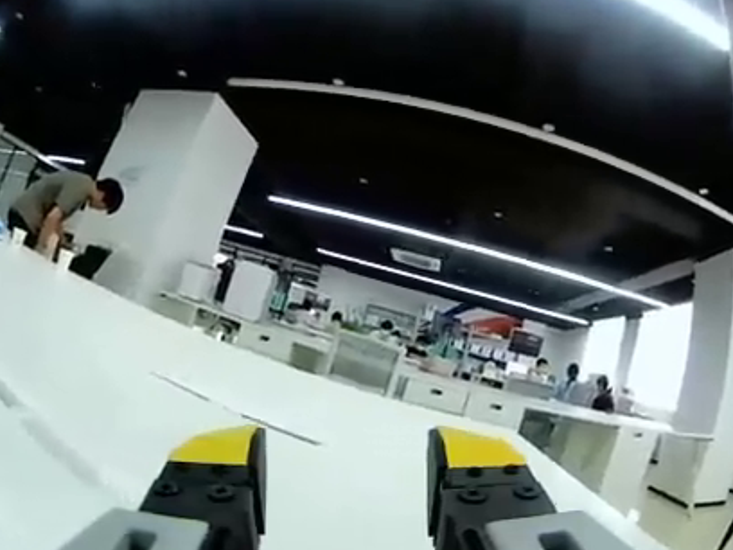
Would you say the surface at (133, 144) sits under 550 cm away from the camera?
yep

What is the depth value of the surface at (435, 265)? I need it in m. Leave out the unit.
4.93

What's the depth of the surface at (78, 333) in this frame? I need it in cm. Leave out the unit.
52

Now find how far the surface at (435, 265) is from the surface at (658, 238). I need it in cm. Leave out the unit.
285

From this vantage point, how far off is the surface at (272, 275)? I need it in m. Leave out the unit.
2.66

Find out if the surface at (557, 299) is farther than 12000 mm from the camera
nope

